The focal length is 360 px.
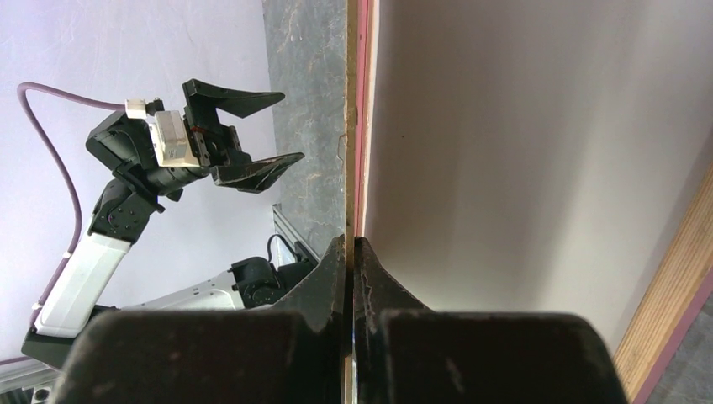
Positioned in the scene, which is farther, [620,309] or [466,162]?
[466,162]

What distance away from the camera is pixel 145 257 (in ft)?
2.857

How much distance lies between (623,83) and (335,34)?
36.1cm

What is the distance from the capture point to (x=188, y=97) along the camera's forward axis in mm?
436

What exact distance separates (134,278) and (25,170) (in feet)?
1.039

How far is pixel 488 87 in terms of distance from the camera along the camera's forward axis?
25.7cm

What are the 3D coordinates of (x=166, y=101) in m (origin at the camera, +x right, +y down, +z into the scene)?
(-0.413, -0.223, 0.790)

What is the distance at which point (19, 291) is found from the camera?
77.4 cm

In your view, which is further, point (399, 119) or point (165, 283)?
point (165, 283)

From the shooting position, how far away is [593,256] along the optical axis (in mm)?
208

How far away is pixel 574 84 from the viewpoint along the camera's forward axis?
0.202 meters

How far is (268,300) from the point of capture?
2.081ft

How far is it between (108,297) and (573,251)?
0.986 m

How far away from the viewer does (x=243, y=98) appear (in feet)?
1.559

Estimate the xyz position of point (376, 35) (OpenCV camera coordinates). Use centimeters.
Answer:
(2.2, -17.3, 37.4)

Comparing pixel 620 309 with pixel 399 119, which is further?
pixel 399 119

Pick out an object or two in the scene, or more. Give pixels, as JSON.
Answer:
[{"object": "thin board", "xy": [351, 126]}]

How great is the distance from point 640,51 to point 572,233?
10.1 centimetres
